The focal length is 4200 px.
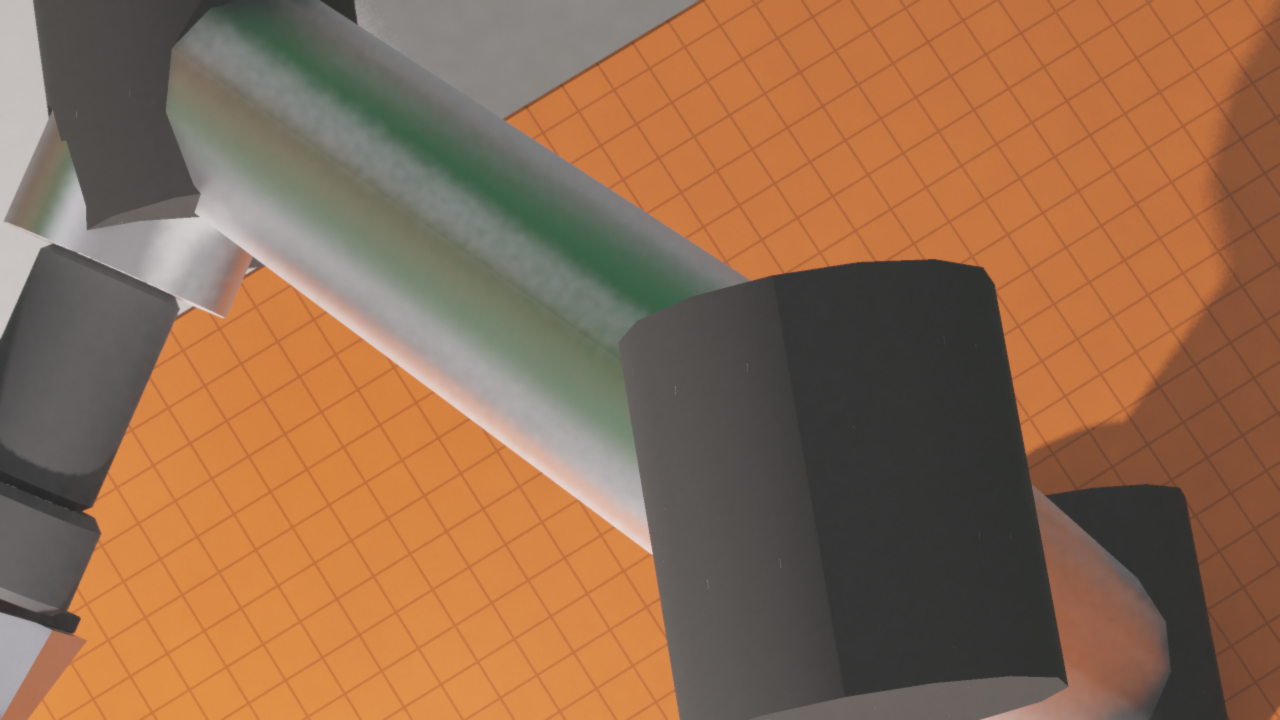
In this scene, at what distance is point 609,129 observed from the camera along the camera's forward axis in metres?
1.664

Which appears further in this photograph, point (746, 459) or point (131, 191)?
point (131, 191)

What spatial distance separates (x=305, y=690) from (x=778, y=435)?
1.943 feet

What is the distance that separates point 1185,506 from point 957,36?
0.268 metres

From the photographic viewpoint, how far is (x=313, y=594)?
1.624m

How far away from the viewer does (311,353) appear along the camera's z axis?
1.645m

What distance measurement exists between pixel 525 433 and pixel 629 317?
50mm

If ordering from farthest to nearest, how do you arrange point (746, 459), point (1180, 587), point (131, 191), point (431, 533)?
1. point (431, 533)
2. point (1180, 587)
3. point (131, 191)
4. point (746, 459)

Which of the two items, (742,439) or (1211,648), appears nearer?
(742,439)

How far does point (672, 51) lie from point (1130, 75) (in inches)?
7.17

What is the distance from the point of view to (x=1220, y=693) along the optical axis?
1.466 metres

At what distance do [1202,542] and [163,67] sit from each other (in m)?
0.525

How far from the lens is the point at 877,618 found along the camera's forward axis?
104.5cm

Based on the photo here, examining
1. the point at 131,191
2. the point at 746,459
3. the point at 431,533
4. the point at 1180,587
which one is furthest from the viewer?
the point at 431,533

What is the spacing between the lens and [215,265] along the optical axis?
131.0 cm

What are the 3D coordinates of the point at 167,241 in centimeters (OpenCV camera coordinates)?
(-14.6, -3.7, 129.8)

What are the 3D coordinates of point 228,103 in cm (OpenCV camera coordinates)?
(-12.3, -7.7, 125.9)

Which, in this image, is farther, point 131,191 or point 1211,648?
point 1211,648

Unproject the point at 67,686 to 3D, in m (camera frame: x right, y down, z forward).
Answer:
(-0.220, 0.126, 1.617)

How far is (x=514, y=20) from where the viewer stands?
2.477m

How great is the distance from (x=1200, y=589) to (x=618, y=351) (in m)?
0.416

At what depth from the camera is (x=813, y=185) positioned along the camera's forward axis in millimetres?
1659

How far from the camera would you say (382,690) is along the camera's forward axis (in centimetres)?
161.6
